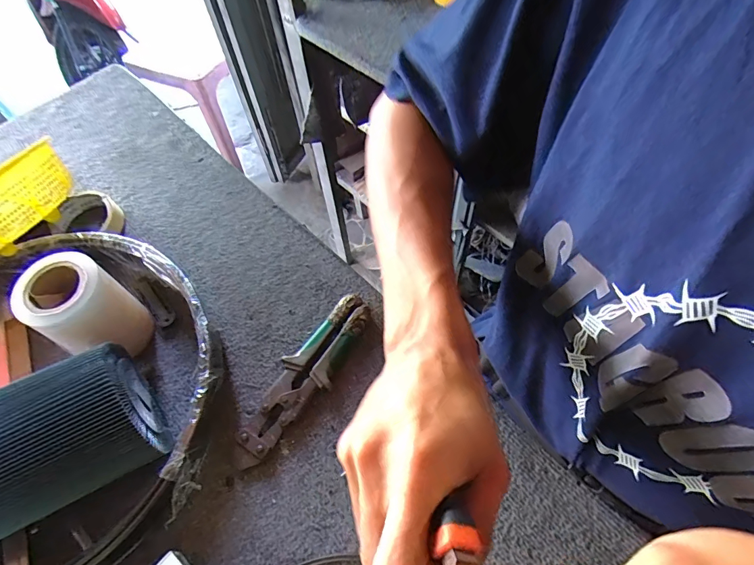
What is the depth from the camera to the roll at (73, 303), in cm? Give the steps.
Edges: (24, 271), (145, 348)
Actual span across the line of sight ≈ 14.5 cm
Apparent span = sqrt((145 - 24)^2 + (348 - 271)^2) = 143 px
Focal length ≈ 410 px
Distance = focal length * actual span / apparent span = 410 * 14.5 / 143 = 41.6 cm
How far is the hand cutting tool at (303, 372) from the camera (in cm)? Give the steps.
Edges: (367, 305), (234, 451)
Actual span across the line of sight ≈ 20.0 cm
Apparent span = sqrt((367 - 234)^2 + (451 - 305)^2) = 197 px
Distance = focal length * actual span / apparent span = 410 * 20.0 / 197 = 41.6 cm
